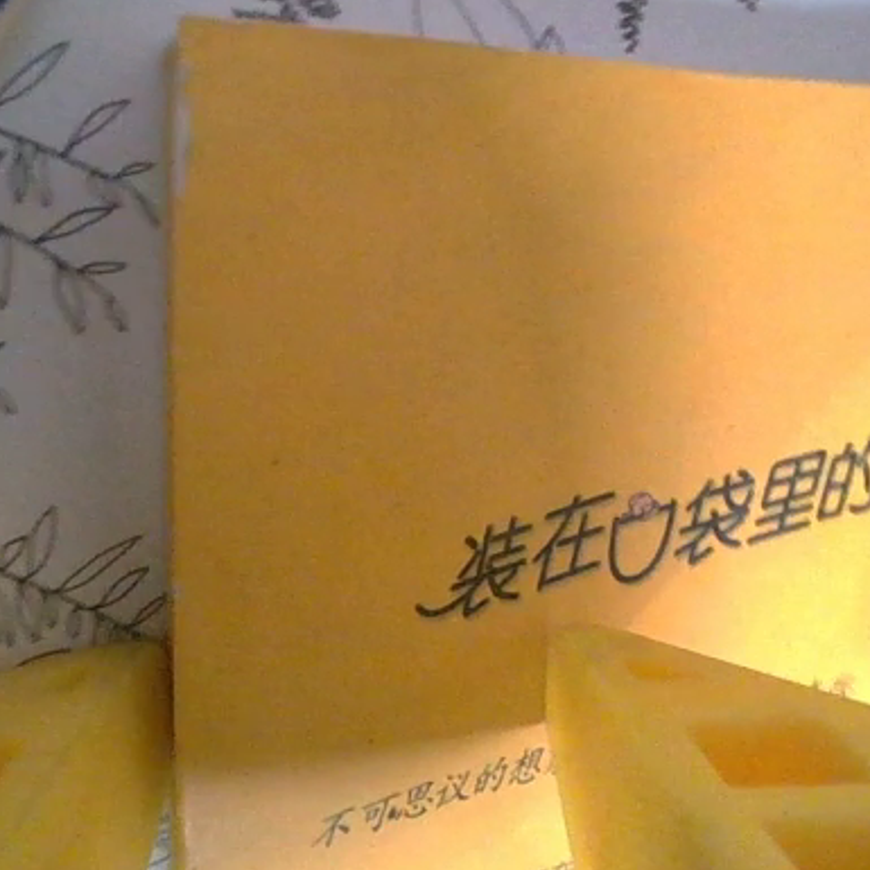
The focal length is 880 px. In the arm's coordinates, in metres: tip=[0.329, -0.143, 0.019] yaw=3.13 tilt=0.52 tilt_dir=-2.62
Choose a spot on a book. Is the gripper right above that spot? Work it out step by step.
Book: at (557, 319)
Where the gripper would land: (354, 664)
Gap right in the picture ≈ 0.019 m
Gap up in the picture ≈ 0.036 m
Picture right, in the arm's axes = (cos(yaw), sin(yaw)) = (cos(3.13), sin(3.13)) = (-1.000, 0.012)
Picture up, in the arm's axes = (-sin(yaw), cos(yaw)) = (-0.012, -1.000)
Move = gap right · picture right + gap up · picture up = 0.019 · (-1.000, 0.012) + 0.036 · (-0.012, -1.000) = (-0.019, -0.036) m
Target = tip + move = (0.329, -0.143) + (-0.019, -0.036) = (0.310, -0.179) m
Distance to move = √((-0.019)² + (-0.036)²) = 0.041 m
Lined up (within 0.02 m)? 0.041 ≥ 0.02, so no
